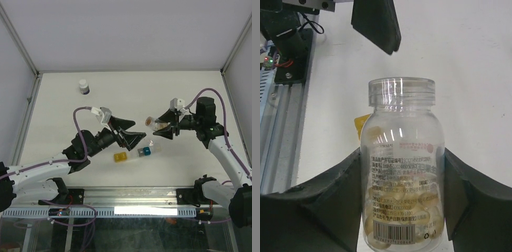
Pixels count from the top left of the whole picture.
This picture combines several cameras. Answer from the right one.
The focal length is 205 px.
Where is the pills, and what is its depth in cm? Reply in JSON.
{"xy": [399, 221], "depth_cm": 10.4}
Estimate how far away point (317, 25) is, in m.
0.550
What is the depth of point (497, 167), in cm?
36.4
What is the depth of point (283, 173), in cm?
36.3
